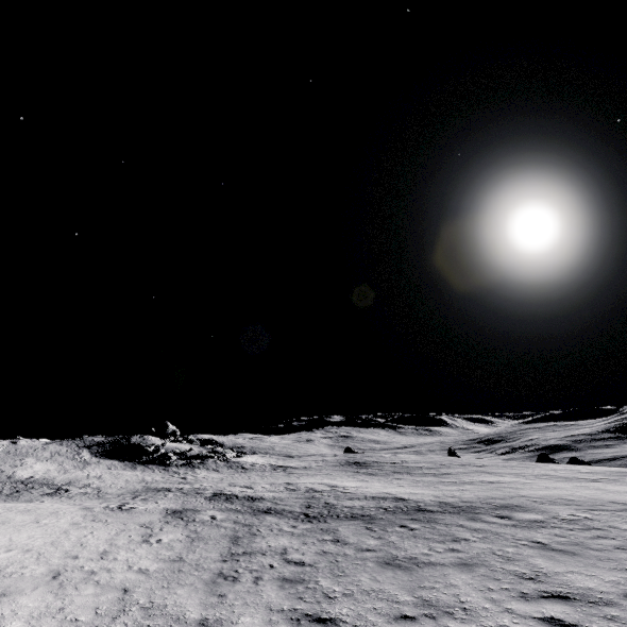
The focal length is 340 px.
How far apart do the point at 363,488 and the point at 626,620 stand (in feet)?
59.6

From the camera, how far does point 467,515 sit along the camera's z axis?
42.4ft

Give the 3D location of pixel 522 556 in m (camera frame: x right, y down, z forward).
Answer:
(5.15, 6.04, 8.27)

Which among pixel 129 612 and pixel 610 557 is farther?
pixel 610 557

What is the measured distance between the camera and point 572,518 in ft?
37.6

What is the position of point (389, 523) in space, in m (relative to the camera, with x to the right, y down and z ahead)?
(2.84, 7.90, 12.55)

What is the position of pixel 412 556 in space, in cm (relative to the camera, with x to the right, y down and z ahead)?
(262, 645, 886)

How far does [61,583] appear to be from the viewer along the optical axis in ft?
25.7

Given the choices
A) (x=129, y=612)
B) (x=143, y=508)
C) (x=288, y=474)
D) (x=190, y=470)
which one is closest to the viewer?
(x=129, y=612)

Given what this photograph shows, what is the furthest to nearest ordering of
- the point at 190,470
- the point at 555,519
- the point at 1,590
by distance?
the point at 190,470 > the point at 555,519 > the point at 1,590

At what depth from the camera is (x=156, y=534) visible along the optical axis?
12299 mm

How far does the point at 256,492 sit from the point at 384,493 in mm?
8388

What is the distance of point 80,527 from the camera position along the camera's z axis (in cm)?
1248

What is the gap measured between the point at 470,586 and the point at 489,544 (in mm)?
3147

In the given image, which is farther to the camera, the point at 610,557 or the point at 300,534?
the point at 300,534

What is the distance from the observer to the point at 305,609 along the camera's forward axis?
21.1 ft

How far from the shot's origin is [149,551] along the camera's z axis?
10448mm

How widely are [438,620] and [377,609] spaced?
1.11 metres

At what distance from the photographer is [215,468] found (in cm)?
3850

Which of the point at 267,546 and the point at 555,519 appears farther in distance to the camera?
the point at 555,519

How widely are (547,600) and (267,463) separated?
41.1 m

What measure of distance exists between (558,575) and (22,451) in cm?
4761

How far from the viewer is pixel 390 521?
42.2 feet
